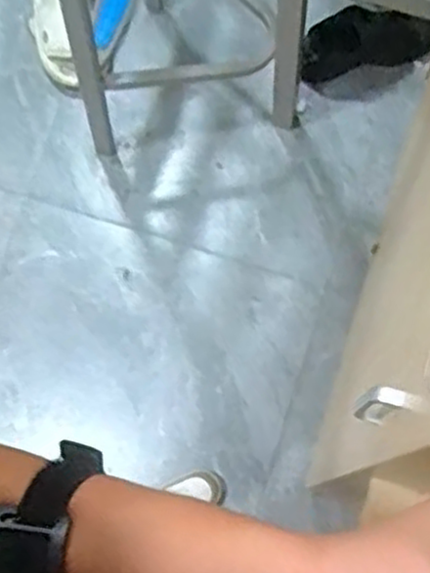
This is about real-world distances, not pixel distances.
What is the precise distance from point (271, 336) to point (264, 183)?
299 millimetres

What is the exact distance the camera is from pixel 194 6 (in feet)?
4.96

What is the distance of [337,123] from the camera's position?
152.0cm

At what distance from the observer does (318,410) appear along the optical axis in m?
1.35

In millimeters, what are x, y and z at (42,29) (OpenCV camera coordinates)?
(-324, -482, 1556)

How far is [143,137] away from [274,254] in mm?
336

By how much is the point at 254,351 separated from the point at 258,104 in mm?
518

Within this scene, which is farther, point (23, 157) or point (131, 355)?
point (23, 157)

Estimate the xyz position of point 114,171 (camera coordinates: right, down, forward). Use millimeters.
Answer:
(-191, -218, 1528)

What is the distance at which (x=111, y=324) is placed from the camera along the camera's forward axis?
1.41 meters

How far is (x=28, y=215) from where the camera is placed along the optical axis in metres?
1.49

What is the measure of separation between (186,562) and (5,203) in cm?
128.8

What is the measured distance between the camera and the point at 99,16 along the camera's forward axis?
1314 millimetres

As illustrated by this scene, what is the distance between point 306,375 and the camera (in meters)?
1.37

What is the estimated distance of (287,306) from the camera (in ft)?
4.60

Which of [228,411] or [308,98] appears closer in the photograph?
[228,411]

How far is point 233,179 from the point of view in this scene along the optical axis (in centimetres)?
147.1

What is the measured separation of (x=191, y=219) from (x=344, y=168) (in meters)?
0.31

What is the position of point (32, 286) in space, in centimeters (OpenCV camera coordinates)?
(-33.8, 0.5, 145.5)

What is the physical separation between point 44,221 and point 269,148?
45.1cm
